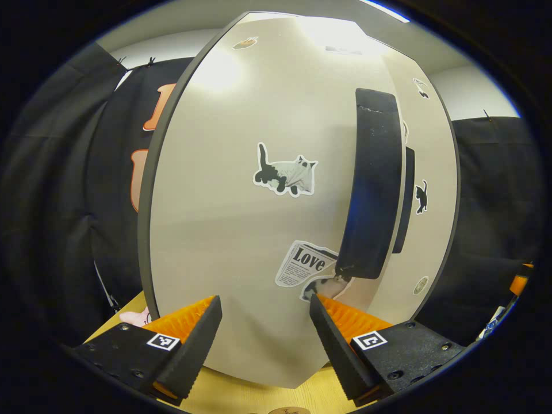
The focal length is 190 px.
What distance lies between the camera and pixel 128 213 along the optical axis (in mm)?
592

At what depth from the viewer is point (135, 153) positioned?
570 millimetres

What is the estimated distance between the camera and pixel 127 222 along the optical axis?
594mm

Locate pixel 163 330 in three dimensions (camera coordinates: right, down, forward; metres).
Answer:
(-0.066, 0.084, 0.069)

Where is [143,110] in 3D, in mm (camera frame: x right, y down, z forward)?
(-597, -511, 563)

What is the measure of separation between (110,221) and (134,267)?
263mm

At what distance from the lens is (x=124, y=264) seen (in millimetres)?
591

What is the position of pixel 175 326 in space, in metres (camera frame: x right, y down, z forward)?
(-0.062, 0.085, 0.078)

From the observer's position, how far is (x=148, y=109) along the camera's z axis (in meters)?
0.568

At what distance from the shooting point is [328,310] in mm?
110

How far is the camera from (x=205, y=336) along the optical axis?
8.8cm

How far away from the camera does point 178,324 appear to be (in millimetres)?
82

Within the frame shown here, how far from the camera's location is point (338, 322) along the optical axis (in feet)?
0.299
